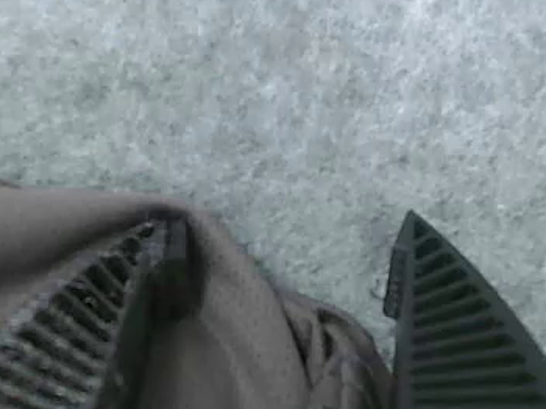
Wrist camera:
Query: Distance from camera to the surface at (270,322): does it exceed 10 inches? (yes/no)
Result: no
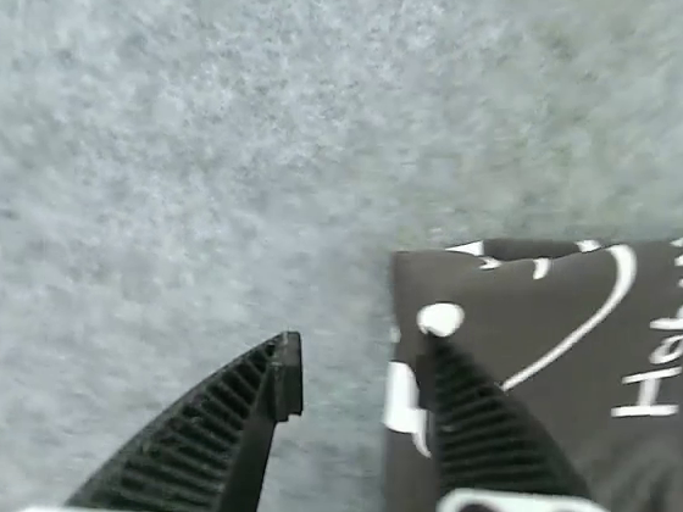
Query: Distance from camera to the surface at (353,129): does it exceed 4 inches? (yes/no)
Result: yes
